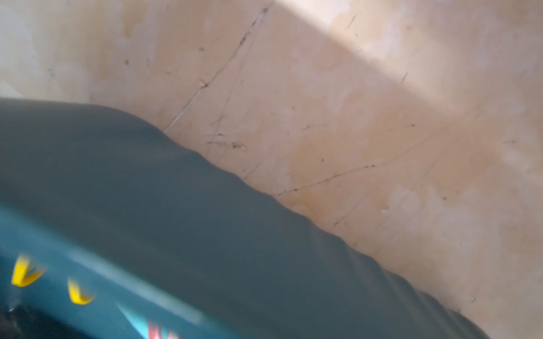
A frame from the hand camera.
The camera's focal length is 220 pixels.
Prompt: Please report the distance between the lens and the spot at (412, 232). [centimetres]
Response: 9

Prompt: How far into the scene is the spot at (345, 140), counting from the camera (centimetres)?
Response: 9

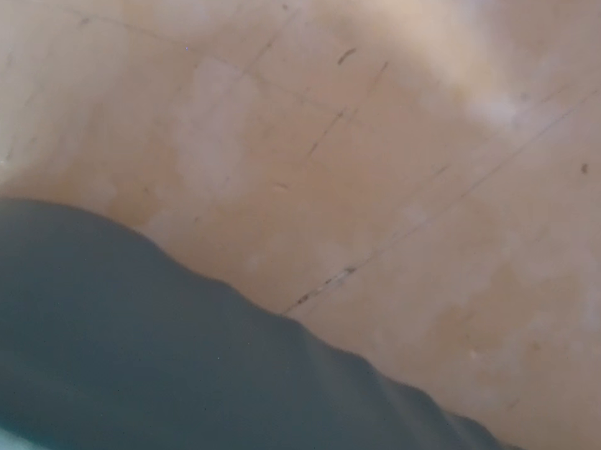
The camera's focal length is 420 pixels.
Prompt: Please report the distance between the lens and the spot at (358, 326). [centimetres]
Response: 10

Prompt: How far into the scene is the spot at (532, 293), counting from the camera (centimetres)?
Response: 10

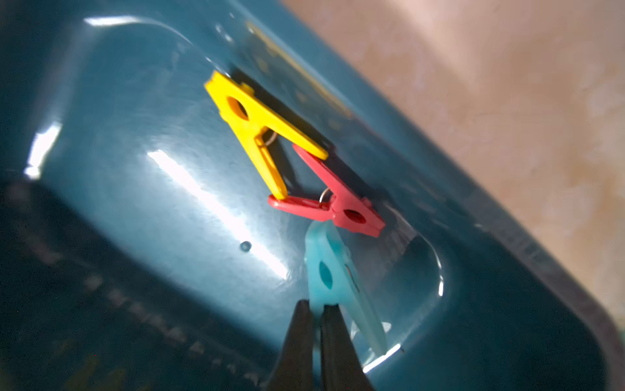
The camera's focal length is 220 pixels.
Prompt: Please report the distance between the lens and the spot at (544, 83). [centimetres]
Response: 10

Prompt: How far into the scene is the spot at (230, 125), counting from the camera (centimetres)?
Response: 10

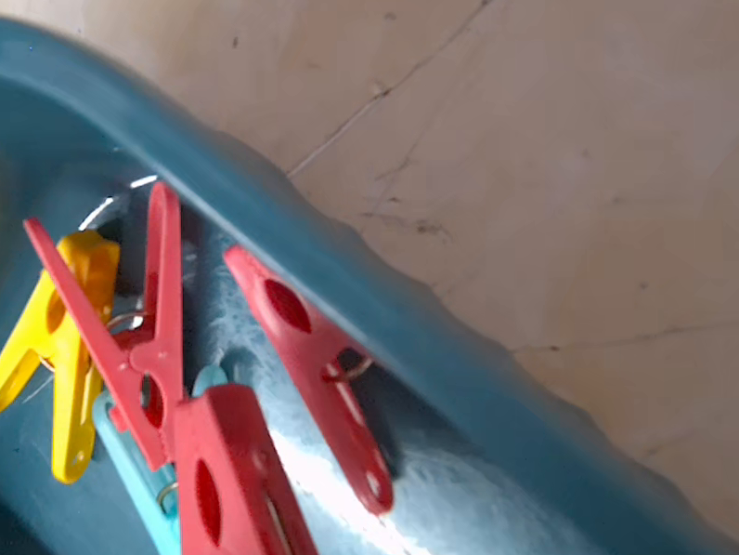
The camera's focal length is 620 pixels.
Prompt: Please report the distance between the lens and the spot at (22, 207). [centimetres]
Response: 12

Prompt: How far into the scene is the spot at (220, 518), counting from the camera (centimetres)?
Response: 9

